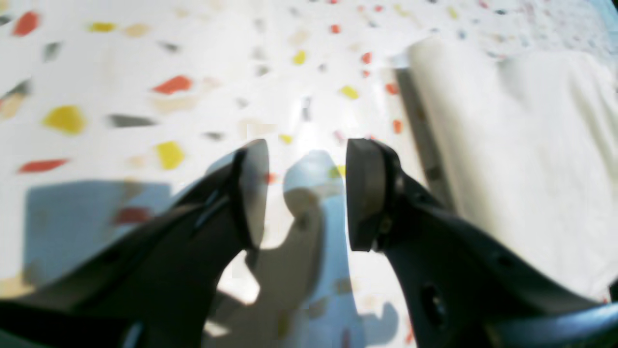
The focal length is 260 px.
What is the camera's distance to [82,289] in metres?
0.048

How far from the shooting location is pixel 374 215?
0.281 feet
